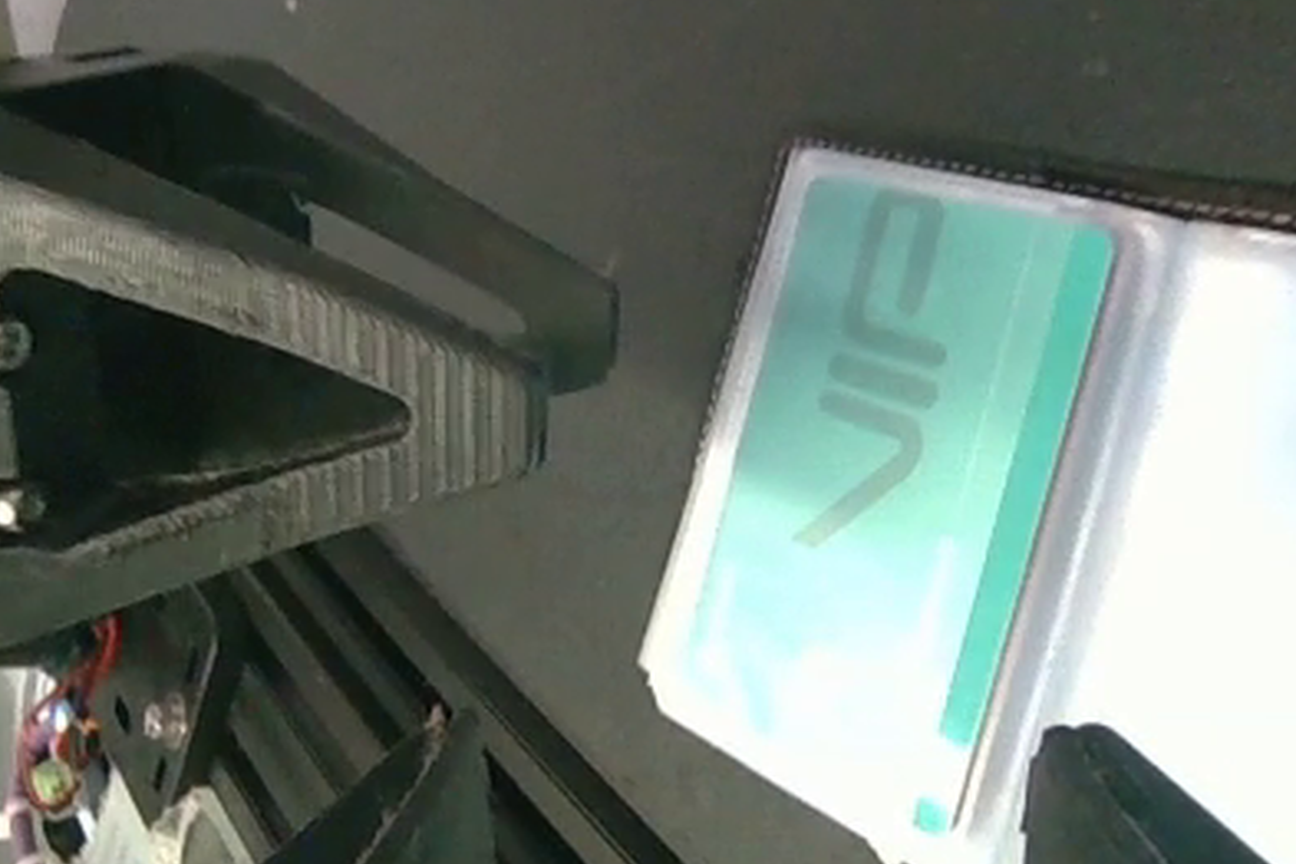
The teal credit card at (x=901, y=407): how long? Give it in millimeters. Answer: 94 millimeters
